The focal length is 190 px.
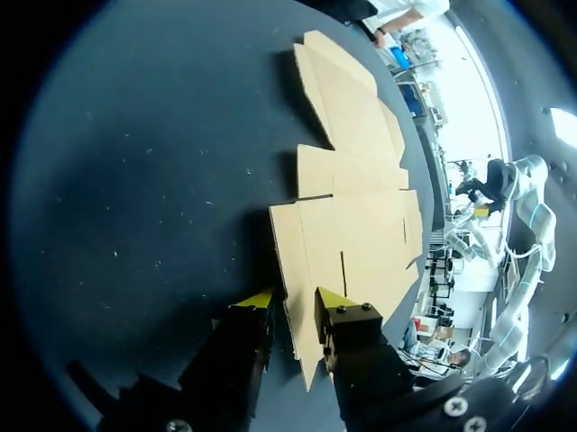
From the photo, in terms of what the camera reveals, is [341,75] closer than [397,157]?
Yes

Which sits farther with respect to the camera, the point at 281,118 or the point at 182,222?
the point at 281,118

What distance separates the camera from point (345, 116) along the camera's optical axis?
184mm

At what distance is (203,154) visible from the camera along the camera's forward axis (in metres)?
0.09

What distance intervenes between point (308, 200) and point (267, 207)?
0.03 metres

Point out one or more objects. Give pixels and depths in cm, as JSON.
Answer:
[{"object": "box", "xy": [352, 234], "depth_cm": 17.0}]

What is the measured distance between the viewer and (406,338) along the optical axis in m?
1.52

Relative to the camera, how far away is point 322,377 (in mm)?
140

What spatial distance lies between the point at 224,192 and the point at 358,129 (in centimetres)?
18.0

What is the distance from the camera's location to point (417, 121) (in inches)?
44.03

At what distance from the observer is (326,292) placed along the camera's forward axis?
10.3 cm

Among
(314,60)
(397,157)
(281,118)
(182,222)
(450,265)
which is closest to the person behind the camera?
(182,222)

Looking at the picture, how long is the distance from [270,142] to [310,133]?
44 millimetres

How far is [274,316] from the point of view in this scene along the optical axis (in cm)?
10.7

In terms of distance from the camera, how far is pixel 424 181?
0.48m

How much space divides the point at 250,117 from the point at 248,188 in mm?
49

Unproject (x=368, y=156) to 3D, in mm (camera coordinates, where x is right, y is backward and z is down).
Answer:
(87, -210, -81)

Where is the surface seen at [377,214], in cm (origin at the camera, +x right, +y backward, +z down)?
(9.5, -21.1, -0.9)
